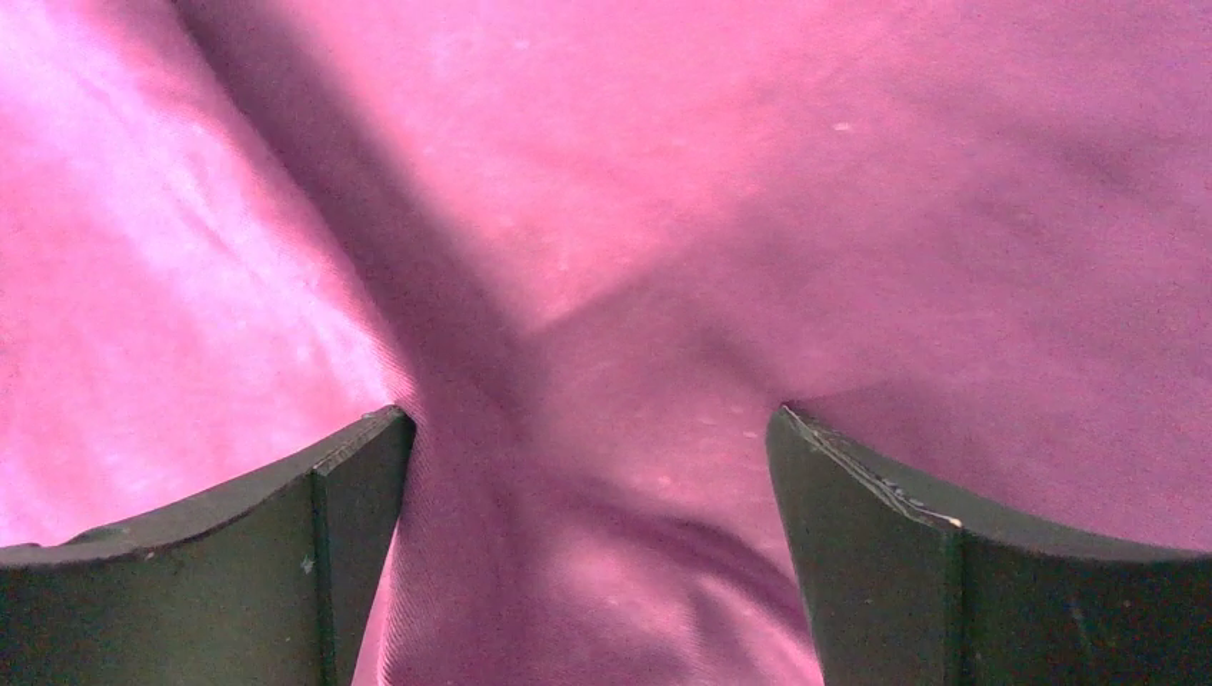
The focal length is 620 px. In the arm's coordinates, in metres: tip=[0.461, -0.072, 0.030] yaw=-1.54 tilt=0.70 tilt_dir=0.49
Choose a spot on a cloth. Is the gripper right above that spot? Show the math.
Cloth: at (582, 225)
Where the gripper would land: (588, 418)
Error right in the picture: about -0.004 m
Error up in the picture: about 0.045 m
Picture right, in the arm's axes = (cos(yaw), sin(yaw)) = (cos(-1.54), sin(-1.54)) = (0.031, -1.000)
Picture up, in the arm's axes = (-sin(yaw), cos(yaw)) = (1.000, 0.031)
Move = error right * picture right + error up * picture up = -0.004 * (0.031, -1.000) + 0.045 * (1.000, 0.031) = (0.045, 0.005) m
New position = tip + move = (0.461, -0.072) + (0.045, 0.005) = (0.506, -0.067) m
Length of the move = sqrt(0.045^2 + 0.005^2) = 0.045 m
Lined up (within 0.02 m)? 0.045 >= 0.02, so no
